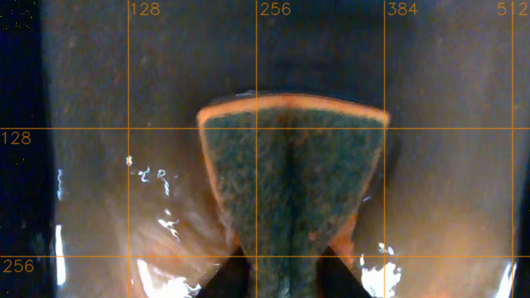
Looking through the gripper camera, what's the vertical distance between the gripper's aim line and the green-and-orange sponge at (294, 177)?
0.030 m up.
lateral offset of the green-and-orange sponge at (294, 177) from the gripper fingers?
0.004 m to the right.
